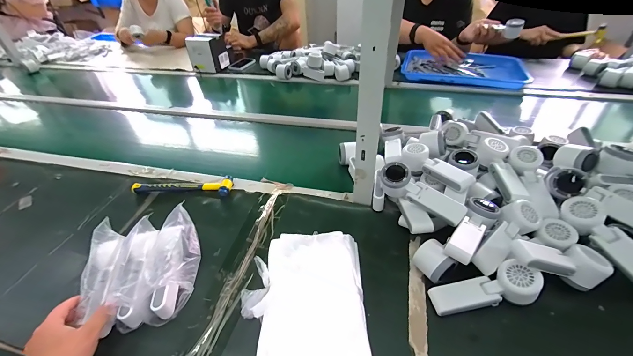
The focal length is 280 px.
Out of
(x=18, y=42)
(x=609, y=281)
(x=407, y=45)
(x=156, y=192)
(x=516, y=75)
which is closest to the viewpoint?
(x=609, y=281)

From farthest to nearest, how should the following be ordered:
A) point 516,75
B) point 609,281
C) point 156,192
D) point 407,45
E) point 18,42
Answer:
1. point 18,42
2. point 407,45
3. point 516,75
4. point 156,192
5. point 609,281

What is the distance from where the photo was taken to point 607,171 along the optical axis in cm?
55.1

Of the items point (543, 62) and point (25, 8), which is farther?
point (25, 8)

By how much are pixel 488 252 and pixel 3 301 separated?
86.7 centimetres

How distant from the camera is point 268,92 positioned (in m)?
1.76

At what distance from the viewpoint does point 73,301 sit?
0.43 metres

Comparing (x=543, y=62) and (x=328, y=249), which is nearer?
(x=328, y=249)

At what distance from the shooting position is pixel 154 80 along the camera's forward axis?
63.72 inches

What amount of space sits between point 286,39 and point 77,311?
1.49 metres

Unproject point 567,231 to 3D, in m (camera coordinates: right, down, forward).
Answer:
(0.433, 0.092, 0.484)

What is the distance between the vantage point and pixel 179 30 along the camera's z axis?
1691 millimetres

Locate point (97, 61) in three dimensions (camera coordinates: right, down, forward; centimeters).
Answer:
(-119.6, -63.6, 153.5)

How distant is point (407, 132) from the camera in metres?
0.78

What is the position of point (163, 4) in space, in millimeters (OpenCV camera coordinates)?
(-900, -1018, 1649)

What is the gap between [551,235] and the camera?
48.9 cm

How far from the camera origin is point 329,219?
0.60m

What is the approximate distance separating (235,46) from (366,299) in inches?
54.68

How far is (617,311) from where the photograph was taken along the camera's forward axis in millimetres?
445

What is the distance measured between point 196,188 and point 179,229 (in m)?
0.19

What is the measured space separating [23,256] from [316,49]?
1.24 meters

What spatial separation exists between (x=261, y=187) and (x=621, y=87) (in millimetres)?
1286

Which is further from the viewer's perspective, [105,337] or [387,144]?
[387,144]
